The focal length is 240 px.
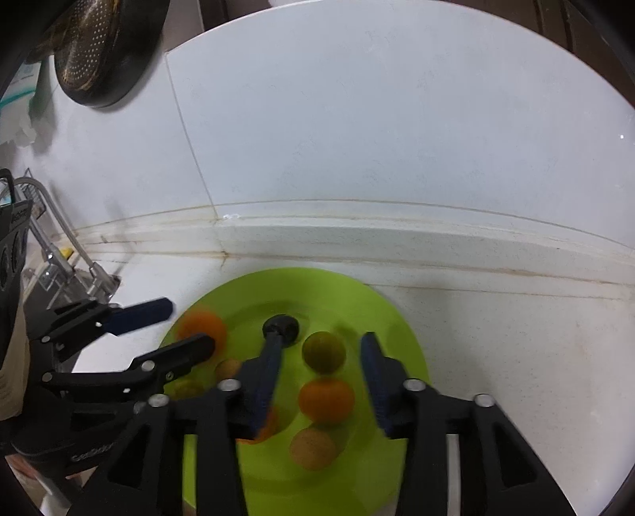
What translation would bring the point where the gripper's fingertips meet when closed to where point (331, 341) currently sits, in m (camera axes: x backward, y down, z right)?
(-0.020, 0.007, 0.006)

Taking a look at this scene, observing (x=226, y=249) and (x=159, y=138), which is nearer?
(x=159, y=138)

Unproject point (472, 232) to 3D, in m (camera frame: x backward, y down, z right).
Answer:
(-0.193, -0.038, 0.140)

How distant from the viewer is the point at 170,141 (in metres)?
0.191

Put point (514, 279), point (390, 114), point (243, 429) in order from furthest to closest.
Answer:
point (514, 279) → point (390, 114) → point (243, 429)

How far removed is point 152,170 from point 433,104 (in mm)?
295

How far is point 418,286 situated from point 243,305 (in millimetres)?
160

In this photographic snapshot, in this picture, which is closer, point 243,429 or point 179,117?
point 243,429

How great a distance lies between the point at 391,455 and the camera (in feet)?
0.363

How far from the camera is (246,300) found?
209 millimetres

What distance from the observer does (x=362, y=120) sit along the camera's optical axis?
0.518 feet

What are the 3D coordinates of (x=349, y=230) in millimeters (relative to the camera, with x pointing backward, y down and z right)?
(-222, -39, 26)

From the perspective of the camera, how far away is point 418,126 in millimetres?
150

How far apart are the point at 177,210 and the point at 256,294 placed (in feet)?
0.542

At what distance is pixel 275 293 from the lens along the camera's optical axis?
21.0 cm

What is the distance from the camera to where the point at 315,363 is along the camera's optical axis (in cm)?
14.7

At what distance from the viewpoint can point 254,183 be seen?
0.220 metres

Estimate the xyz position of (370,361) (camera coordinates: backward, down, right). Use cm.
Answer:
(-9.5, 3.6, 2.0)

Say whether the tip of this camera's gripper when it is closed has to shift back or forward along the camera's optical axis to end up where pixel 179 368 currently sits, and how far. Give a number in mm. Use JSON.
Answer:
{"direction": "back", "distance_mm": 27}

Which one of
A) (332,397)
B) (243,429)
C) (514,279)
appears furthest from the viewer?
(514,279)

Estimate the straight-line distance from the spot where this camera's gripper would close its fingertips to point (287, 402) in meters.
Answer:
0.064

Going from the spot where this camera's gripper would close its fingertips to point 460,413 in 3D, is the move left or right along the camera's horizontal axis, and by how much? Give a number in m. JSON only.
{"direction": "right", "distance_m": 0.046}

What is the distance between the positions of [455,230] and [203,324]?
231 millimetres

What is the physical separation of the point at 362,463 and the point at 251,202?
0.801 ft

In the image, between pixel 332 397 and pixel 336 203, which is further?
pixel 336 203

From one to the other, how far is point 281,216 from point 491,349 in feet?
0.754

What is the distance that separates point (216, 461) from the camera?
4.4cm
